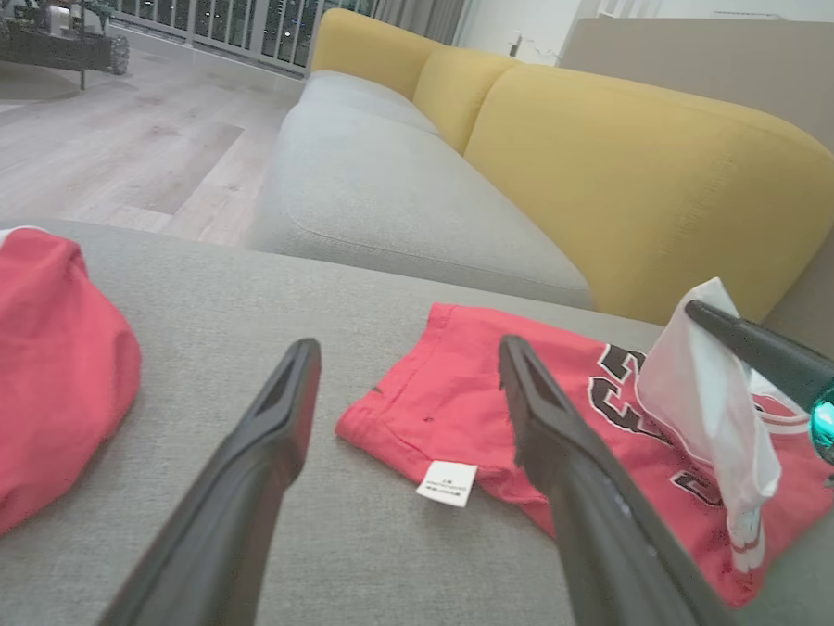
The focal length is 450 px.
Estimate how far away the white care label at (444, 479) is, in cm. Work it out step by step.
Real span ≈ 2.5 cm
Endpoints: (426, 474), (471, 488)
Apparent span = √((471 - 426)² + (488 - 474)²) = 47 px
Distance from the camera = focal length × real span / apparent span = 450 × 2.5 / 47 = 23.9 cm
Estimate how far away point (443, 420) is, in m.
0.289
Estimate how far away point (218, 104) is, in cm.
256.7
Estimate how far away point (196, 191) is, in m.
1.438
